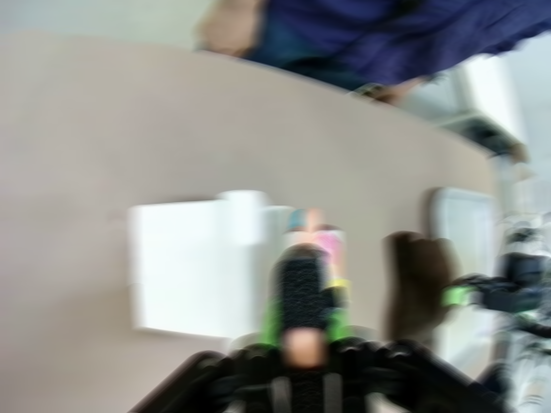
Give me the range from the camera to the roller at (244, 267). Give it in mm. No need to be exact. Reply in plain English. From the lens, the roller at (244, 267) is about 206 millimetres away.
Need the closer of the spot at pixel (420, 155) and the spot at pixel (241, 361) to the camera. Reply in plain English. Between the spot at pixel (241, 361) and the spot at pixel (420, 155), the nearer to the camera turns out to be the spot at pixel (241, 361).
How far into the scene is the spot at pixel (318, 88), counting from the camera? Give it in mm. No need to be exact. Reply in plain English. The range from the camera to the spot at pixel (318, 88) is 374 millimetres.
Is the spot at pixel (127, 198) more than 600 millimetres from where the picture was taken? nope
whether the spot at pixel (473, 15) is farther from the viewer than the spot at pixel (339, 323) yep
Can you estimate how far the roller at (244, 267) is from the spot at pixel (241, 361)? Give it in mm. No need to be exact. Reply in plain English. distance from the spot at pixel (241, 361) to the roller at (244, 267) is roughly 113 millimetres
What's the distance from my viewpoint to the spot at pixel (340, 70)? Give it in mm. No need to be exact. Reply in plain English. Seen from the camera, the spot at pixel (340, 70) lies at a depth of 484 millimetres.
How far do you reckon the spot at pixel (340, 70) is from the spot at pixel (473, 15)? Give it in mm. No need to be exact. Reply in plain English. The spot at pixel (340, 70) and the spot at pixel (473, 15) are 244 millimetres apart.
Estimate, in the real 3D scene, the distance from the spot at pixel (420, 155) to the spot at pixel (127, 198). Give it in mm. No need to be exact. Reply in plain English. As the crow flies, the spot at pixel (420, 155) to the spot at pixel (127, 198) is 449 millimetres.
